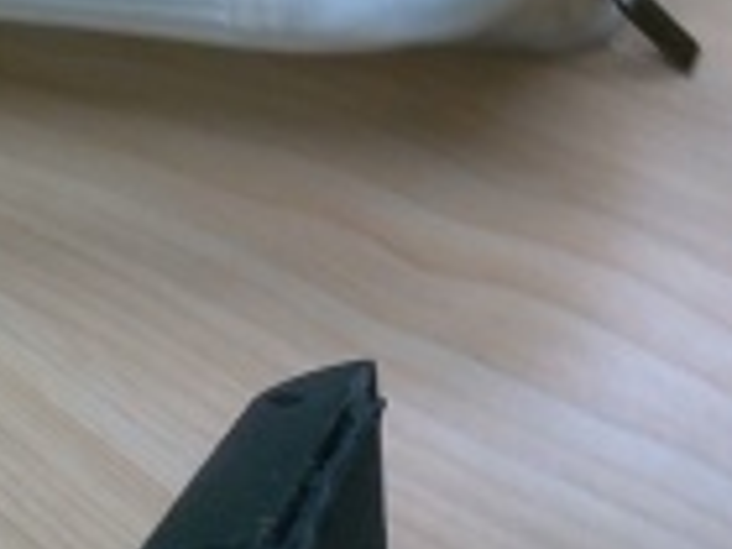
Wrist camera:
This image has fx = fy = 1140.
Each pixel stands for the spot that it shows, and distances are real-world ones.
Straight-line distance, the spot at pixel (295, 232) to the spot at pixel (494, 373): six centimetres.
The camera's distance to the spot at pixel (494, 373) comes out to twenty-three centimetres.
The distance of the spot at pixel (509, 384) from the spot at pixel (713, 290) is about five centimetres.
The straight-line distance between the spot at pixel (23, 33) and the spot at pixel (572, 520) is twenty centimetres.
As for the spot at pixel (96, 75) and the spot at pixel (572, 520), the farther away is the spot at pixel (96, 75).
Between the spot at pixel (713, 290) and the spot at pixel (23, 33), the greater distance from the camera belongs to the spot at pixel (23, 33).
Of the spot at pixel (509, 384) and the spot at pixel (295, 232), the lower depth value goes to the spot at pixel (509, 384).
